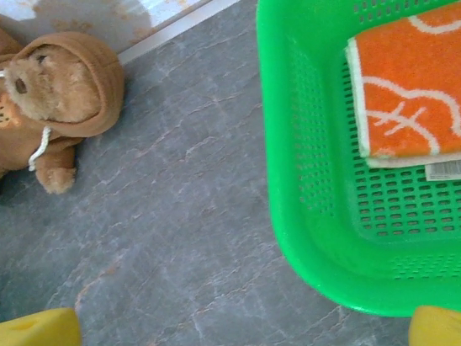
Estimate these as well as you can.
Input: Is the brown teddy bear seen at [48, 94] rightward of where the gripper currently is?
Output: no
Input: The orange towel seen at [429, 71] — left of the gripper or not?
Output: no
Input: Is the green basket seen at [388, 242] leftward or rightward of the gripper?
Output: right
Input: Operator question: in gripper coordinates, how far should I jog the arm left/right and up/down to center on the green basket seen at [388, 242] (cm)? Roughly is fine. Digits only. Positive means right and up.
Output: [12, -7]
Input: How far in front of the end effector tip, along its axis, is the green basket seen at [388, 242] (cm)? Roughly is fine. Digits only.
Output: 15
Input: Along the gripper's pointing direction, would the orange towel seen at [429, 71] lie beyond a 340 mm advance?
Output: no
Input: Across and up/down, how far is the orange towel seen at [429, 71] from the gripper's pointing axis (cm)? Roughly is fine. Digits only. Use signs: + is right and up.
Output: [14, 5]
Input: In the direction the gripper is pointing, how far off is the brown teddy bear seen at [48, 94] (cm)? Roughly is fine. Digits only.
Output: 28
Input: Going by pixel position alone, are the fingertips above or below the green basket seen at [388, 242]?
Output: below
